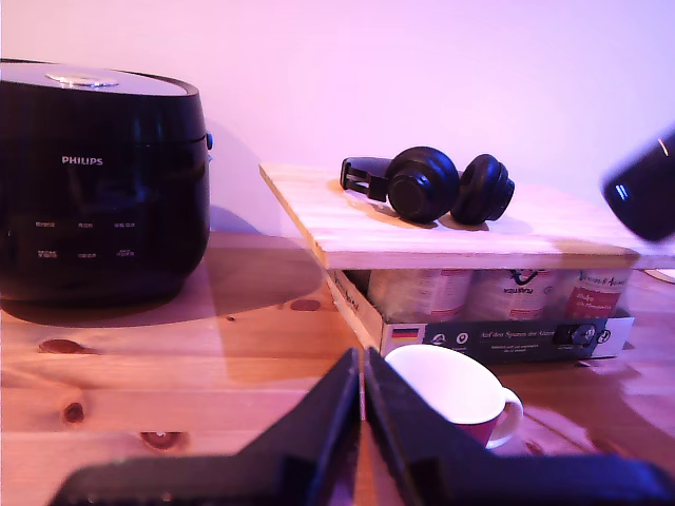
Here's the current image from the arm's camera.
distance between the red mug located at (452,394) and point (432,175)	20.8 centimetres
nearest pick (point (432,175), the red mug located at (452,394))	the red mug located at (452,394)
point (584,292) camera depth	52.1 centimetres
